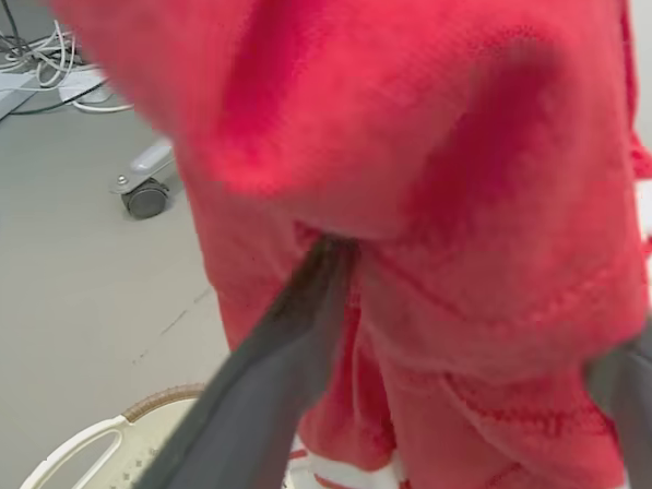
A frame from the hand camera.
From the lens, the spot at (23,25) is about 1.584 m away.
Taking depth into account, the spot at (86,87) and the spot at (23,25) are 0.525 m apart.
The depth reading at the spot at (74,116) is 1.179 m.
